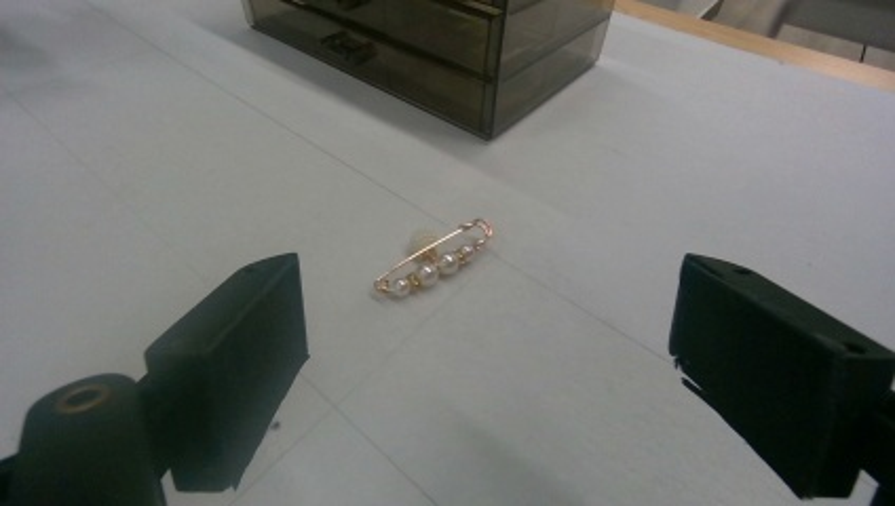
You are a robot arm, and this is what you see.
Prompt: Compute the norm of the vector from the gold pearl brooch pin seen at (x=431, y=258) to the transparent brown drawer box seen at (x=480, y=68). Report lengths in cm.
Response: about 10.7 cm

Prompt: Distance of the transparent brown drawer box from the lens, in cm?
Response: about 23.5 cm

